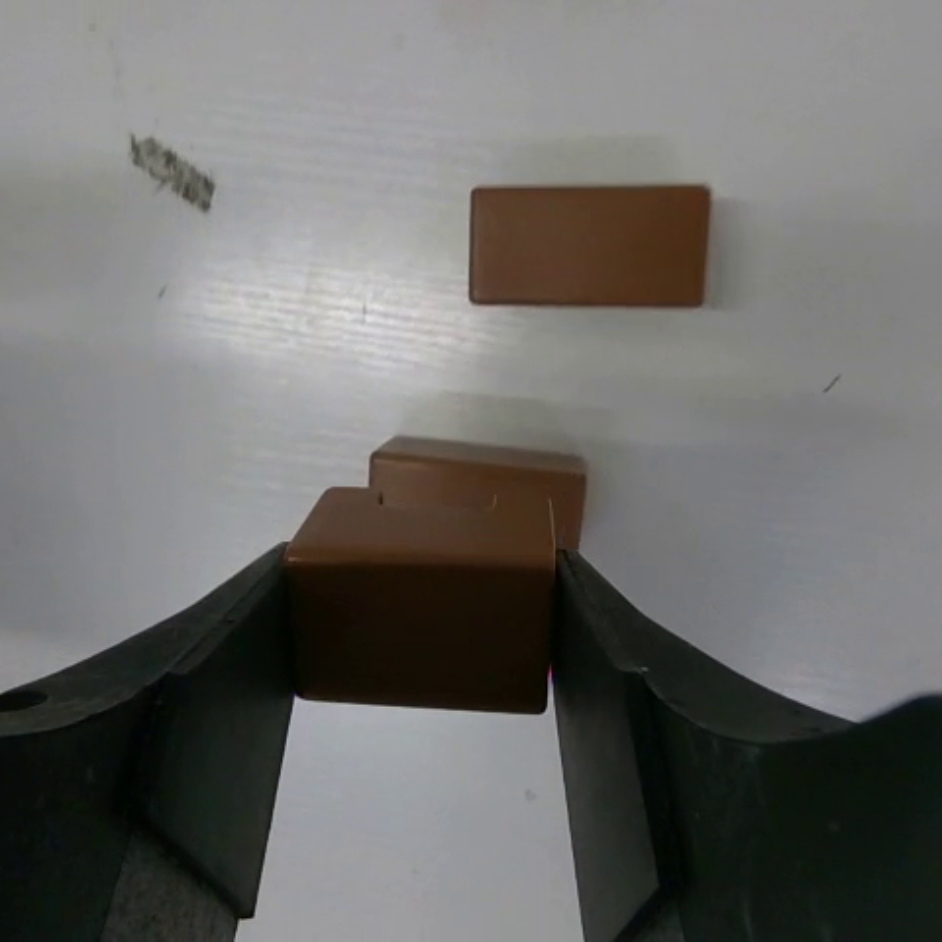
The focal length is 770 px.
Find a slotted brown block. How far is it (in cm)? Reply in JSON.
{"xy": [619, 246], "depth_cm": 19.1}
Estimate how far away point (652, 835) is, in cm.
6.5
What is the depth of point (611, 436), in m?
0.230
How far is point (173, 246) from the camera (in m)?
0.238
